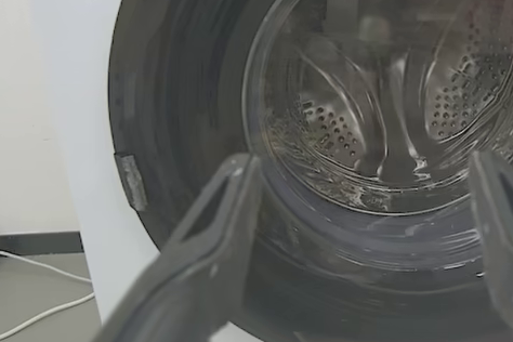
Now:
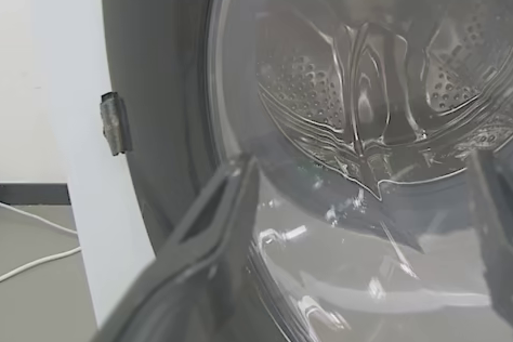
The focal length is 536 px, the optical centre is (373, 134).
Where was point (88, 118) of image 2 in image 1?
[99, 166]
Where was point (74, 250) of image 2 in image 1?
[87, 297]
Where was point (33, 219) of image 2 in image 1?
[45, 269]
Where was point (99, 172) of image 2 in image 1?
[111, 217]
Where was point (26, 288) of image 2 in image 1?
[40, 338]
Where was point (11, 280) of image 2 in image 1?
[25, 331]
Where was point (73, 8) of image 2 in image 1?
[81, 65]
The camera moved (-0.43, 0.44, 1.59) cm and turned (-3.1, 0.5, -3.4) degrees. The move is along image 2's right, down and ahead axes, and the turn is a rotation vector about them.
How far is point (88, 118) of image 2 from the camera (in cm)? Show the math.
Match in image 1: (99, 166)
Lens distortion: small
Corrected for the turn = (99, 166) rotated by (3.1, -0.5, 3.4) degrees = (93, 121)
Parallax in x = 93 - 88 = 5 px, too small to triangulate
Depth by eye ≈ 42.8 cm
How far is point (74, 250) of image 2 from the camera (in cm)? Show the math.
Match in image 1: (87, 297)
Lens distortion: small
Corrected for the turn = (87, 297) rotated by (3.1, -0.5, 3.4) degrees = (77, 249)
Parallax in x = 77 - 74 = 3 px, too small to triangulate
Depth by eye ≈ 97.8 cm
